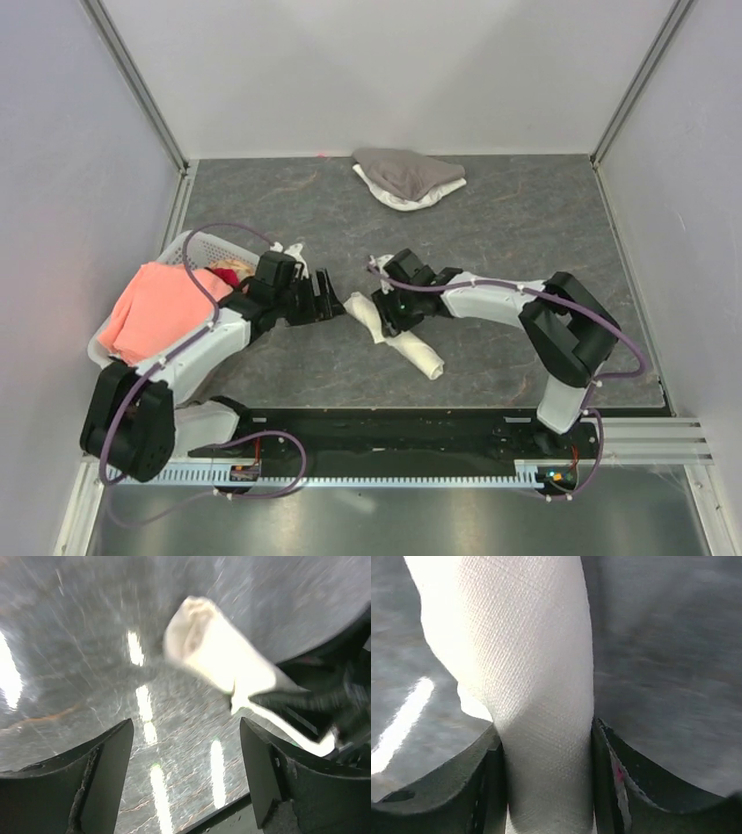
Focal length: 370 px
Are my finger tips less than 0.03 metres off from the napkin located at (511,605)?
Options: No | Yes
No
